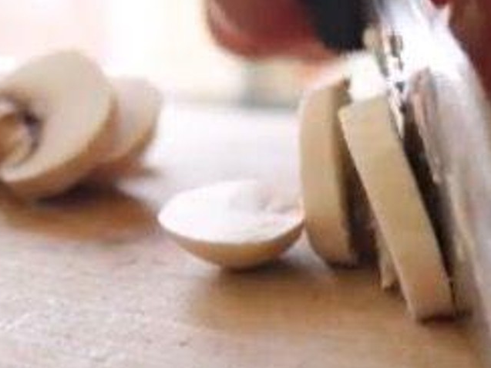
From the viewpoint of this photo, the mushroom cap near (398, 207) is sixteen inches away.
Pixel (71, 122) is more remote from the camera than pixel (391, 171) by four inches.
Depth comparison of pixel (321, 200) and pixel (96, 96): the farther is pixel (96, 96).
The direct distance between the mushroom cap near (398, 207) and pixel (96, 96) works out to five inches.
